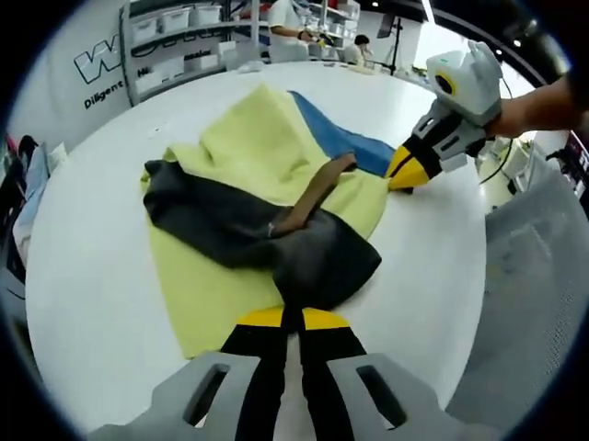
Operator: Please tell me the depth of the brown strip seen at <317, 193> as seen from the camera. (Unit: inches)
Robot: It's 6.7 in away.
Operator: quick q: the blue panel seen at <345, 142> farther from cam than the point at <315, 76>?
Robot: no
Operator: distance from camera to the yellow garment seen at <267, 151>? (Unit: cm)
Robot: 18.9 cm or so.
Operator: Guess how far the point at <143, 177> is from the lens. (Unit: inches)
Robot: Roughly 7.5 in.
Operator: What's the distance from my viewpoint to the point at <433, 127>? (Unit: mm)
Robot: Around 164 mm.
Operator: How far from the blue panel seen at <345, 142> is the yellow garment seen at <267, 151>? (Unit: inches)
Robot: I'd say 4.2 in.
